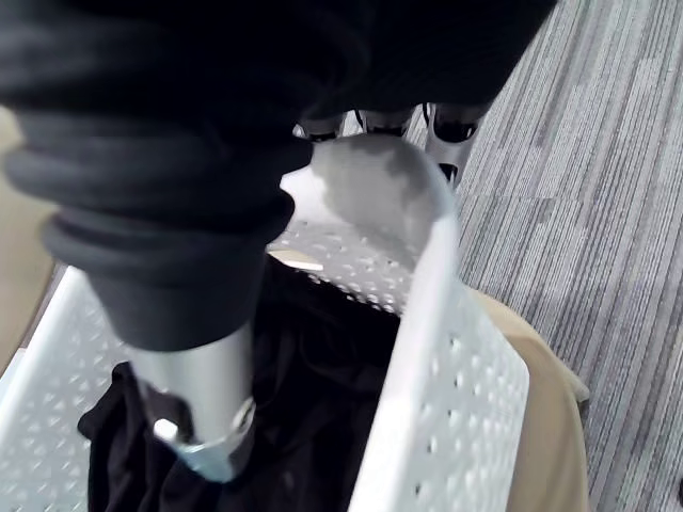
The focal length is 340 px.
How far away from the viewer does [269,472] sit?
5.62 inches

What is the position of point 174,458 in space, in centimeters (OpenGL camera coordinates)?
(-7.0, -8.6, -15.7)

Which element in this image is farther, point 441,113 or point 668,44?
point 668,44

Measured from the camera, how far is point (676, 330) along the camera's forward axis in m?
0.41

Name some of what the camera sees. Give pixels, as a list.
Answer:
- black clothes (310, 363)

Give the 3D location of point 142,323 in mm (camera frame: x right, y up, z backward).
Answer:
(-34, -10, -64)

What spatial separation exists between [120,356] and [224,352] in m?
0.16

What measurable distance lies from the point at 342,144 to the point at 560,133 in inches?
26.41

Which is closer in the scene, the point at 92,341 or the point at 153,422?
the point at 153,422

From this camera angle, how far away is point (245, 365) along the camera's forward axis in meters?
0.08

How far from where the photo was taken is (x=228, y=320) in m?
0.07

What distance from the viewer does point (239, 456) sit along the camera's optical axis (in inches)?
3.59

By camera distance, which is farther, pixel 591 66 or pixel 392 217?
pixel 591 66

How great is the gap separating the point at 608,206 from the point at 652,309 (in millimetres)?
171

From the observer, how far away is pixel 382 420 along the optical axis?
0.285 ft

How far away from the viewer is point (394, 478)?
0.08 meters

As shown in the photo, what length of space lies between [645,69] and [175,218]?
2.788 feet

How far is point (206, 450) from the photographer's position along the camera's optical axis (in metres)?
0.09
